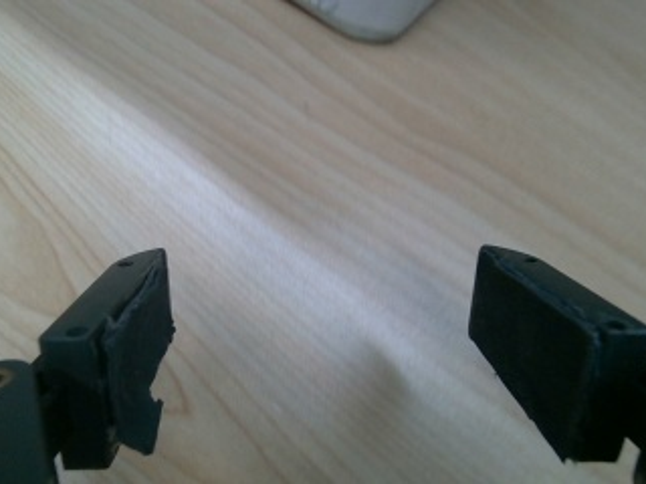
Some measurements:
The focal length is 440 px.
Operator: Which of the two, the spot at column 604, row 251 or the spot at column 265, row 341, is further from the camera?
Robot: spot at column 604, row 251
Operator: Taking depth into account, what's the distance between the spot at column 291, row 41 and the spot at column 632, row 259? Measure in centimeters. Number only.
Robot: 14.8
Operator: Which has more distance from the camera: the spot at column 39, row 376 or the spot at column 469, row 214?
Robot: spot at column 469, row 214
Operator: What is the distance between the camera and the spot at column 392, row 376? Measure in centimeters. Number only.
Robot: 12.6
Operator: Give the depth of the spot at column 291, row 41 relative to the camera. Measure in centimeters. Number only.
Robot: 17.4
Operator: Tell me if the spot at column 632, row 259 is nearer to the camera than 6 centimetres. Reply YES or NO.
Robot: NO
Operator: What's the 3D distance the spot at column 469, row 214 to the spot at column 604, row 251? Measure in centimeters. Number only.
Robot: 5.0
